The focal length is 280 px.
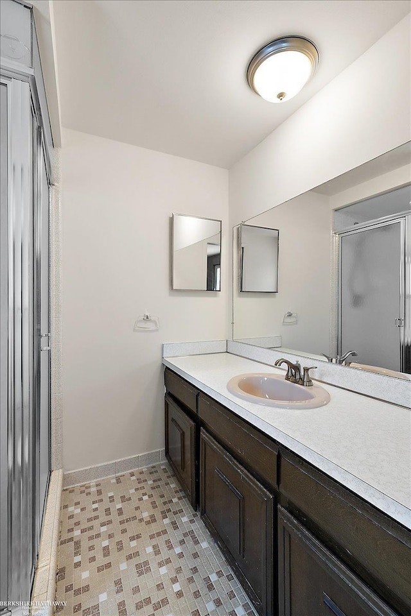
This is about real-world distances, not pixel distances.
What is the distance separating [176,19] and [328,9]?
59cm

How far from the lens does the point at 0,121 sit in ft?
2.74

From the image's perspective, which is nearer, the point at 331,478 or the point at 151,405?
the point at 331,478

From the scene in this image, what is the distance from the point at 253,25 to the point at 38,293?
56.7 inches

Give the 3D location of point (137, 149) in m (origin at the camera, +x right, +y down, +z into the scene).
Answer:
(-0.50, -1.16, 2.02)

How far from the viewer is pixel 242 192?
219 cm

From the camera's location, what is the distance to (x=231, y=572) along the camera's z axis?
1.28 m

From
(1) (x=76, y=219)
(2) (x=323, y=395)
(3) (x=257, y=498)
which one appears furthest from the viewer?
(1) (x=76, y=219)

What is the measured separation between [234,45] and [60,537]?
2.55m

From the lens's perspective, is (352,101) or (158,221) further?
(158,221)

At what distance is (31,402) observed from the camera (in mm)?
1003

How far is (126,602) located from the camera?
1.15 metres

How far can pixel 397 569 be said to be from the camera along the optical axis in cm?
59

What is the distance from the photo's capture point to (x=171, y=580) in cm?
124

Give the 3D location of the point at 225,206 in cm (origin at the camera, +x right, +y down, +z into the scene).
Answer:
(17, -87, 237)

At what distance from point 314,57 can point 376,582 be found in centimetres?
185

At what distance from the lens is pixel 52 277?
5.81 feet

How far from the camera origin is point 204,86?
146 centimetres

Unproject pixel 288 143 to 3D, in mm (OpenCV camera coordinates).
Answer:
(512, -1014, 1704)

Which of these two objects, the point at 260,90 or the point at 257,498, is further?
the point at 260,90

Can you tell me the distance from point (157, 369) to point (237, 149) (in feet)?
5.78

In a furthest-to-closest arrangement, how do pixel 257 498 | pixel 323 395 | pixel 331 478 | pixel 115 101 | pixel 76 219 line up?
pixel 76 219 > pixel 115 101 > pixel 323 395 > pixel 257 498 > pixel 331 478

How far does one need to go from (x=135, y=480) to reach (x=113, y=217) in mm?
1858
